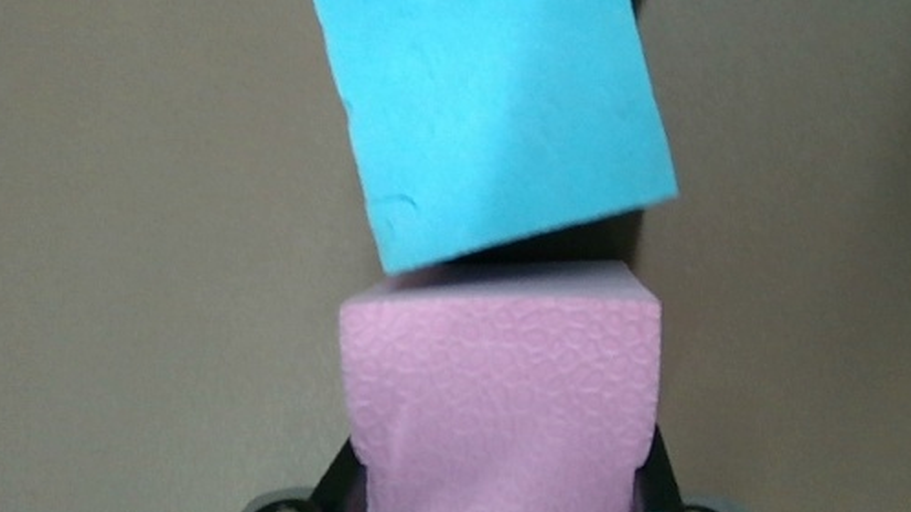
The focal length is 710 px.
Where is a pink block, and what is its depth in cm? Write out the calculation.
Location: (502, 443)
Edge pixels: (357, 455), (651, 437)
Size in the image = √((651 - 357)² + (455 - 437)²) = 295 px
True size ≈ 5.6 cm
Distance = focal length · true size / size in the image = 710 · 5.6 / 295 = 13.5 cm
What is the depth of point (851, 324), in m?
0.192
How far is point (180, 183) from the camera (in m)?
0.193
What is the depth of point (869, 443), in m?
0.193
